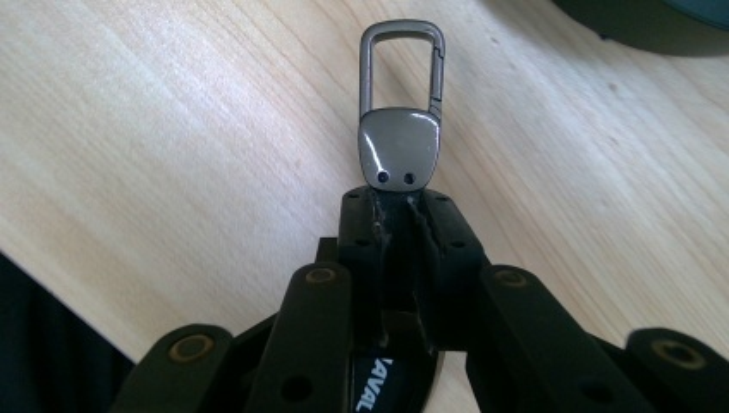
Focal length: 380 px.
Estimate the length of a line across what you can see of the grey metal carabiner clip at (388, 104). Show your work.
Physical size ≈ 2.4 cm
Edges: (359, 103), (440, 108)
Size in pixels = √((440 - 359)² + (108 - 103)²) = 81 px
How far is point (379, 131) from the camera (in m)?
0.092
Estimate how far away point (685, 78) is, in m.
0.114
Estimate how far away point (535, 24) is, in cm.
11.2
